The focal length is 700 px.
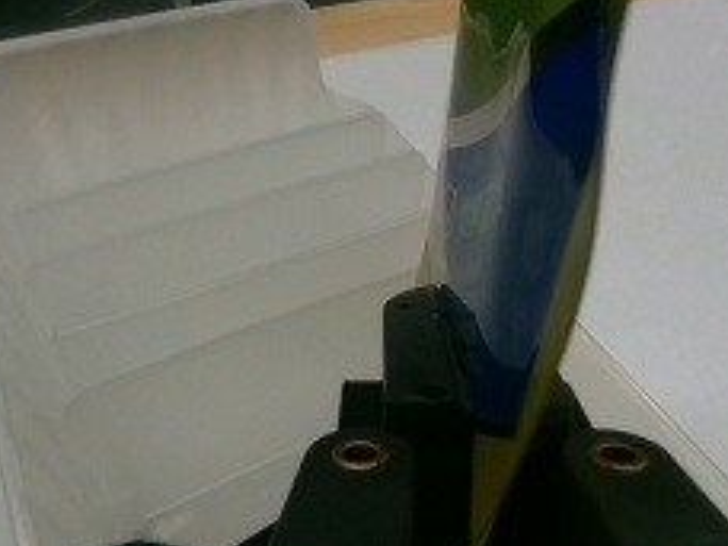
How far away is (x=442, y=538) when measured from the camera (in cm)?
7.9

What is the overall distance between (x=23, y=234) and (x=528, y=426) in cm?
17.3

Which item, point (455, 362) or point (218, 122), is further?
point (218, 122)

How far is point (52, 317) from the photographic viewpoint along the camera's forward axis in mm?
200

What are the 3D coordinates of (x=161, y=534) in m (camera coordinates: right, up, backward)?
(-0.059, -0.076, -0.199)

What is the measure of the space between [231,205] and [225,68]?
0.05 metres

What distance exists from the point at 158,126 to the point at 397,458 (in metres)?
0.20

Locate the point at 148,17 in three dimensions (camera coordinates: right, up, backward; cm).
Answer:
(-6.9, 8.2, -22.7)

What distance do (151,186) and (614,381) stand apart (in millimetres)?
173

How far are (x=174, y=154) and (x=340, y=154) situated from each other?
6.0 cm

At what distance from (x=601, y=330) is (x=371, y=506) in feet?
0.72

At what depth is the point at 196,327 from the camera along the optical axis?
22.4 cm

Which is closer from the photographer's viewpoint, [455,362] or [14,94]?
[455,362]

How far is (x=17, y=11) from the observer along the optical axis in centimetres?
159.4

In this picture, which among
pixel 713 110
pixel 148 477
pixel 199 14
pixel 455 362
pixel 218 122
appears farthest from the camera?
pixel 713 110

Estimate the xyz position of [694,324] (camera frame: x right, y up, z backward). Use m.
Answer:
(0.130, -0.020, -0.268)

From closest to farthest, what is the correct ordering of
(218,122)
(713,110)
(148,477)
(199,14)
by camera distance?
(148,477)
(199,14)
(218,122)
(713,110)

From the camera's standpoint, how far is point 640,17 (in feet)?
1.48

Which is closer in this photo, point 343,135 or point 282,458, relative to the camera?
point 282,458

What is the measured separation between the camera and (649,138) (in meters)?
0.35

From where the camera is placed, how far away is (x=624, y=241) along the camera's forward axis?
0.30m

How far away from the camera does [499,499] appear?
0.259ft

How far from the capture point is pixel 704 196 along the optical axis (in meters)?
0.32
